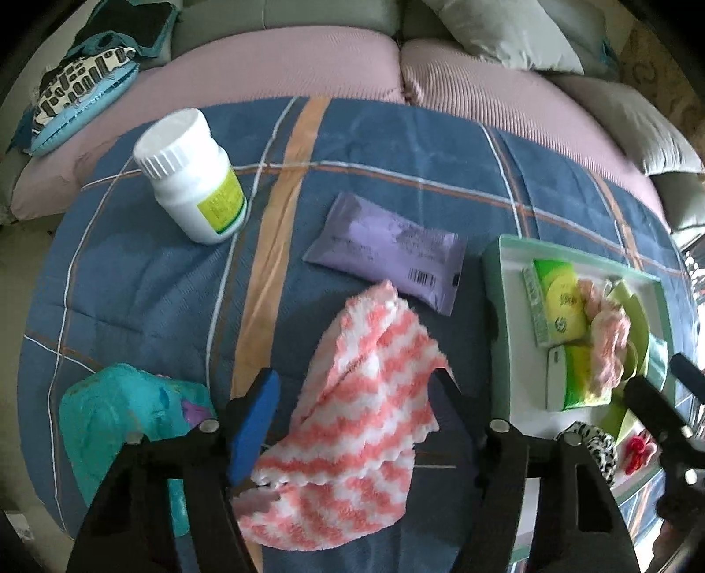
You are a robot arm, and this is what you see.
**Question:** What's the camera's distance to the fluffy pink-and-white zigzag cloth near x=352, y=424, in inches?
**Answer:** 4.9 inches

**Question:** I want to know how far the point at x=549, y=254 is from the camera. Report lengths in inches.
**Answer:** 6.4 inches

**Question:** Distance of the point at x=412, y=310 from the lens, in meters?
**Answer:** 0.171 meters

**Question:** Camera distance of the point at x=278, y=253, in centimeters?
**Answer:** 18.4 centimeters

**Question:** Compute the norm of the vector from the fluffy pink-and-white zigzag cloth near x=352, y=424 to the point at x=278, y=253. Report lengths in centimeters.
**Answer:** 12.4 centimeters

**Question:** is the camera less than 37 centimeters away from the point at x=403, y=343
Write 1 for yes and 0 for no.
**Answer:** 1

